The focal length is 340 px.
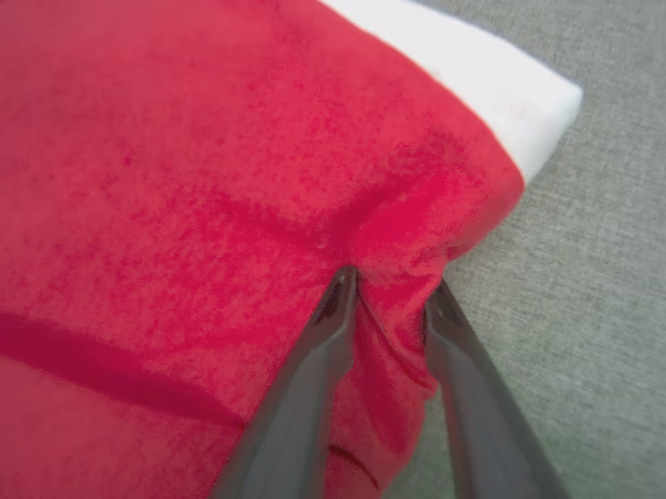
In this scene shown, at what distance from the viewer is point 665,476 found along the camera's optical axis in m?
0.073

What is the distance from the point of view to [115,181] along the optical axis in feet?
0.365

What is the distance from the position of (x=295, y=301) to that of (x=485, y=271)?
55mm

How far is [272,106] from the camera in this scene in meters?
0.109

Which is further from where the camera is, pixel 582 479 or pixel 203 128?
pixel 203 128

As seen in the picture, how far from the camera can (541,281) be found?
0.090 metres

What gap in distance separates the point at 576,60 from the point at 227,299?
137mm

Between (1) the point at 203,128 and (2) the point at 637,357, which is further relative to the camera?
(1) the point at 203,128

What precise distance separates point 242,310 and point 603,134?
0.400ft

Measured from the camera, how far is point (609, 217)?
90 millimetres

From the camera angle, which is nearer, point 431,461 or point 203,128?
point 431,461

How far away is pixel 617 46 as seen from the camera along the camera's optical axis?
103mm

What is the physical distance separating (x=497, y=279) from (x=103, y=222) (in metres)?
0.118

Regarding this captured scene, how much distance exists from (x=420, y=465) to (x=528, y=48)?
13.5 cm

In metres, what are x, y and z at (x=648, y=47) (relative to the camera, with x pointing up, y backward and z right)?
(0.070, -0.101, 0.107)

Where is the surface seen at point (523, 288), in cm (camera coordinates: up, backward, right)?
(-1.1, -9.1, 5.4)

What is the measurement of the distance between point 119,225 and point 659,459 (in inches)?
6.39

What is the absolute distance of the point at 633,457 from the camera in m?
0.076

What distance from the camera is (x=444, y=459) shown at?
84 mm

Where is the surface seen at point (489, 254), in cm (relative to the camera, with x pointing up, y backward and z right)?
(-0.1, -9.5, 4.6)

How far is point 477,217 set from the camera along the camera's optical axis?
85 mm
